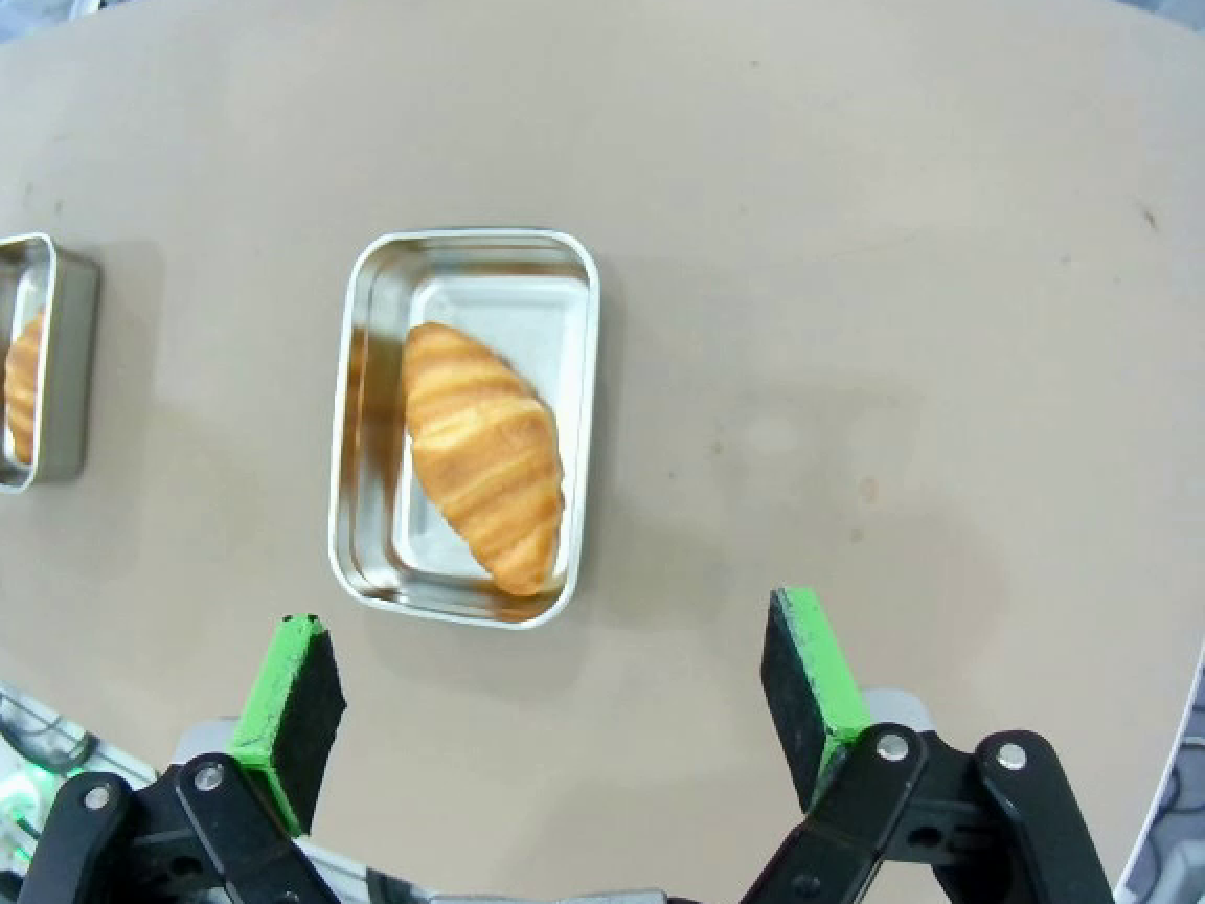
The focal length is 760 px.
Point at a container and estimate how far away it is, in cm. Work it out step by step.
Position in the image: (519, 291)
Endpoints: (449, 620), (476, 229)
Span in the image = √((476 - 449)² + (620 - 229)²) = 392 px
True span ≈ 19.1 cm
Distance = focal length · true span / span in the image = 760 · 19.1 / 392 = 37.0 cm
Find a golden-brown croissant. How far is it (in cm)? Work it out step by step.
Position in the image: (482, 430)
Endpoints: (465, 336), (509, 591)
Span in the image = √((509 - 465)² + (591 - 336)²) = 259 px
True span ≈ 12.7 cm
Distance = focal length · true span / span in the image = 760 · 12.7 / 259 = 37.3 cm
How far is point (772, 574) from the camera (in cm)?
35.7
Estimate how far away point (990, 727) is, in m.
0.322
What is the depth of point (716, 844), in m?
0.361
